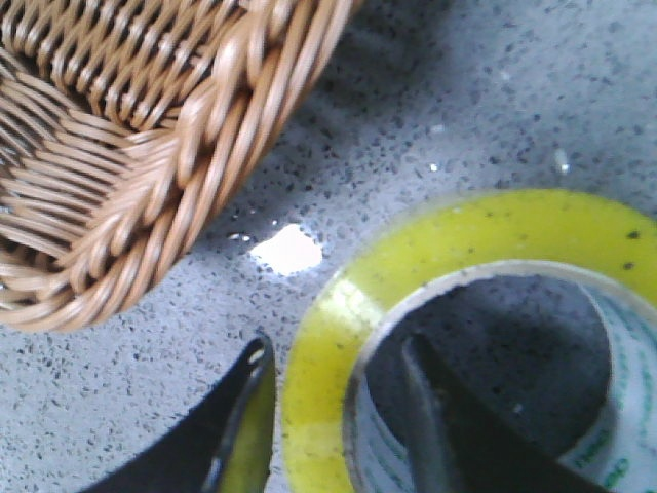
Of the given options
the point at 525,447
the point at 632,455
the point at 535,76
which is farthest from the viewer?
the point at 535,76

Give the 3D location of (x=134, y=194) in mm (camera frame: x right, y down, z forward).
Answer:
(-43, -9, 111)

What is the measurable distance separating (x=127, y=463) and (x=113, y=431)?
13.0 cm

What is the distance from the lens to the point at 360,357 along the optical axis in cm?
11.7

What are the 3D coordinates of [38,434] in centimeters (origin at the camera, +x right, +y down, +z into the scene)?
(-10.9, 7.4, 18.7)

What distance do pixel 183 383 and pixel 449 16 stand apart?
150 mm

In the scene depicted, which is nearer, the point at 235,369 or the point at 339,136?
the point at 235,369

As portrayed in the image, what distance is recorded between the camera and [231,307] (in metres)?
0.17

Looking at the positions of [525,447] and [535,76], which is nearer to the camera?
[525,447]

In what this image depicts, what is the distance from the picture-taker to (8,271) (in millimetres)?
110

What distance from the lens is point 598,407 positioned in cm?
16.0

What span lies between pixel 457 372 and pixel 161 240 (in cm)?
10.7

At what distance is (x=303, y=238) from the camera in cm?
16.8

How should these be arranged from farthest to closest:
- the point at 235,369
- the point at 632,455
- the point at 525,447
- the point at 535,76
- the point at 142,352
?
the point at 142,352, the point at 535,76, the point at 632,455, the point at 235,369, the point at 525,447

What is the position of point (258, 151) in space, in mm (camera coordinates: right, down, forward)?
(-15, -17, 102)

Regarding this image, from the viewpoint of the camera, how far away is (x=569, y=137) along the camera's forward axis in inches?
6.09

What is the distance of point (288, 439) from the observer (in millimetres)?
120

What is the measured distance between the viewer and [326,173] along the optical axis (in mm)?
165

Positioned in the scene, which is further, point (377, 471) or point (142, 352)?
point (142, 352)

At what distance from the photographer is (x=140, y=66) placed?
6.12 inches

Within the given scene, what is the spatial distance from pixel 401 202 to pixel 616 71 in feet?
0.24

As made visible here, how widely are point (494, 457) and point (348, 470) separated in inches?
2.31

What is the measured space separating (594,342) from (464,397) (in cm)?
9.4
